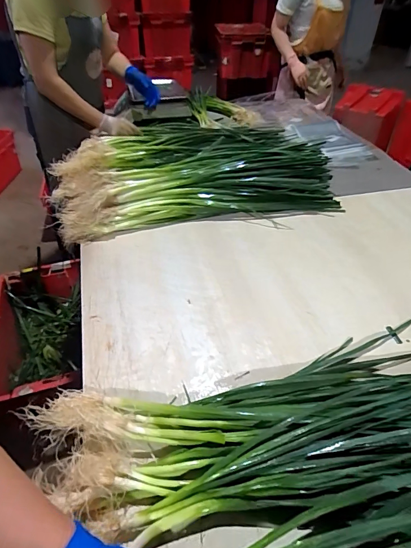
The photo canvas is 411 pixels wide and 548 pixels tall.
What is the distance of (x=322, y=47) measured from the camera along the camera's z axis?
194.1cm

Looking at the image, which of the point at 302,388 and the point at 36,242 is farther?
the point at 36,242

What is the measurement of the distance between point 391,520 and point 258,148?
3.036 ft

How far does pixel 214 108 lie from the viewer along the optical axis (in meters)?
1.73

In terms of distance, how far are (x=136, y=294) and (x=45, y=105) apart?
1.01 m

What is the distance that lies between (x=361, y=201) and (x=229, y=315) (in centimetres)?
60.9

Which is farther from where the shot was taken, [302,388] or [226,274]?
[226,274]

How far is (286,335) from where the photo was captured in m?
0.65

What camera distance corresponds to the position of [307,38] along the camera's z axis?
1.74m

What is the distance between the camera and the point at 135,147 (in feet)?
3.65

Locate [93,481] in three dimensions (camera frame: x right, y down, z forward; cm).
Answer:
(-13.6, 25.2, 42.4)

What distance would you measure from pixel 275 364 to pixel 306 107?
163.5 centimetres

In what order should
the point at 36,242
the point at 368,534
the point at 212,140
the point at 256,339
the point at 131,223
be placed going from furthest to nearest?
the point at 36,242, the point at 212,140, the point at 131,223, the point at 256,339, the point at 368,534

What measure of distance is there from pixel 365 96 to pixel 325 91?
1.936 feet

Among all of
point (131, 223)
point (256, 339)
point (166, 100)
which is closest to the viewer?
point (256, 339)

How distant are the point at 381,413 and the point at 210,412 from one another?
0.790 feet

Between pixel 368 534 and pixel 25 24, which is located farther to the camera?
pixel 25 24

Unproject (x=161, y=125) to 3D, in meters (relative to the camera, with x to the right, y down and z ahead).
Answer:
(-0.186, -0.630, 1.481)

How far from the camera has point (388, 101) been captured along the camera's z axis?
7.868 ft

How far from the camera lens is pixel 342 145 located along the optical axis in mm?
1253

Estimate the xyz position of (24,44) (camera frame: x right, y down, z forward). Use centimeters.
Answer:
(-61.5, -78.0, 118.4)

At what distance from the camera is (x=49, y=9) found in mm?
1627

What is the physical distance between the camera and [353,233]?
89.9cm
